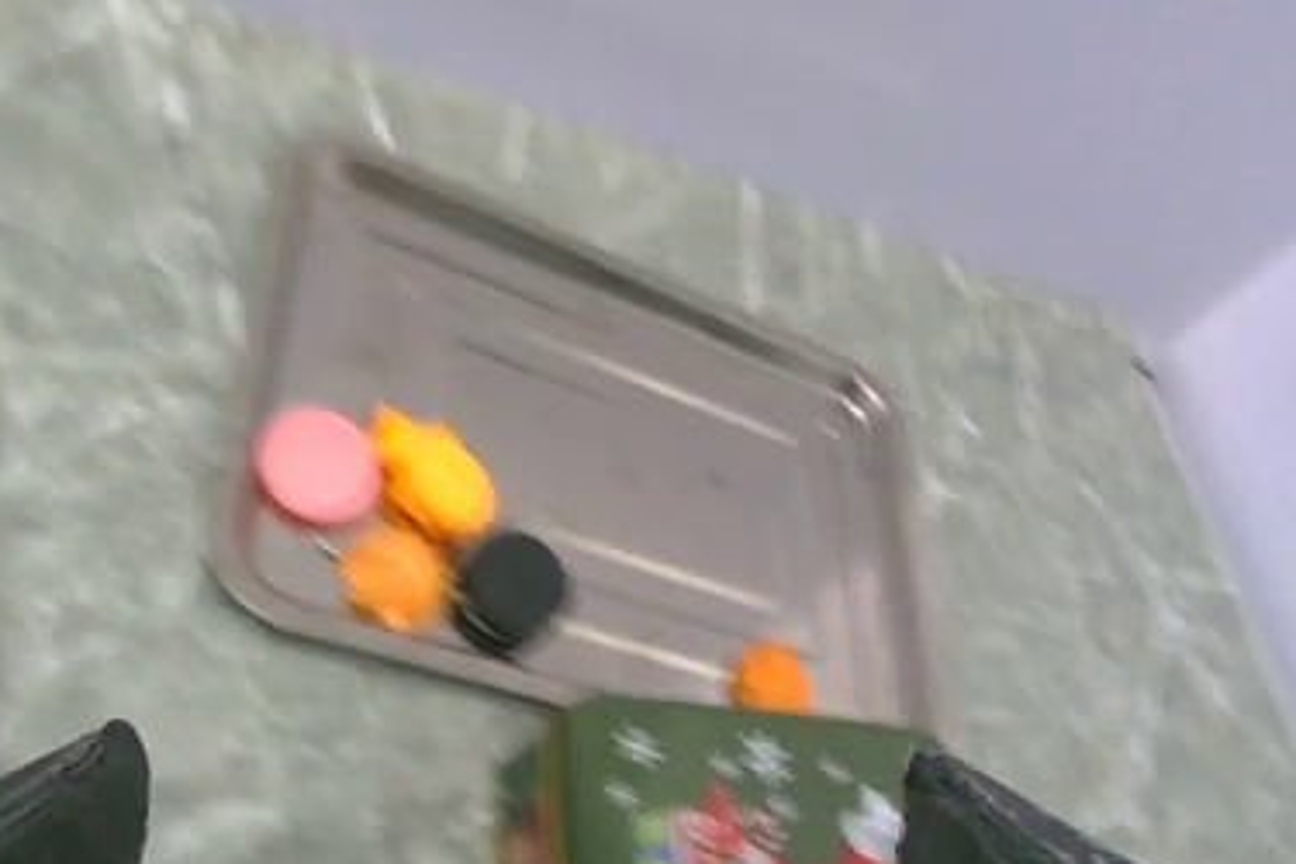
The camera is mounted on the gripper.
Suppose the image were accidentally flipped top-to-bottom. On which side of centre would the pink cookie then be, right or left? Left
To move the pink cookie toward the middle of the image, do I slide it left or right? Right
